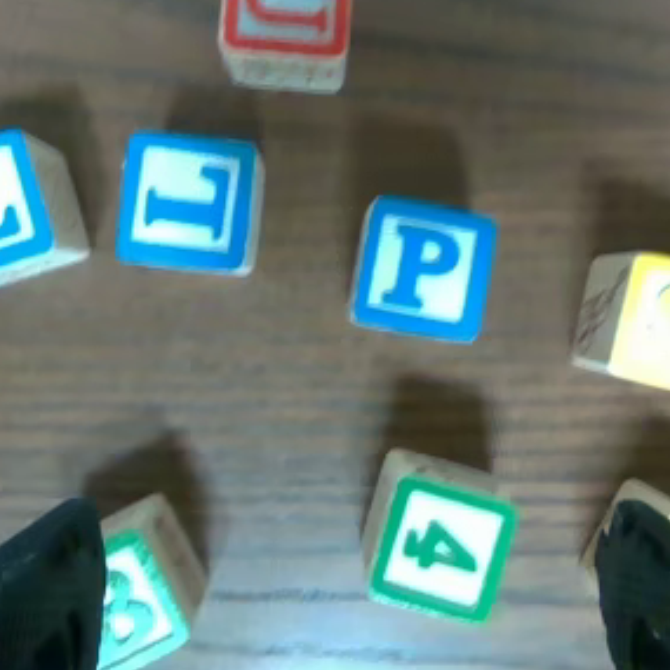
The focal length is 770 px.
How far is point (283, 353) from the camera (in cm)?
20.8
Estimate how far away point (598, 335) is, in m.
0.19
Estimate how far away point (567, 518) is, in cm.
20.9
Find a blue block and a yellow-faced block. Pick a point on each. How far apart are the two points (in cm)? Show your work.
Blue block: pixel (426, 240), depth ~ 18.0 cm
Yellow-faced block: pixel (661, 320), depth ~ 18.2 cm
Offset in the image plane ~ 5.9 cm
Depth offset = 18.2 - 18.0 = 0.2 cm
Distance = sqrt(offset in the image plane**2 + depth offset**2) = sqrt(5.9**2 + 0.2**2) = 5.9 cm
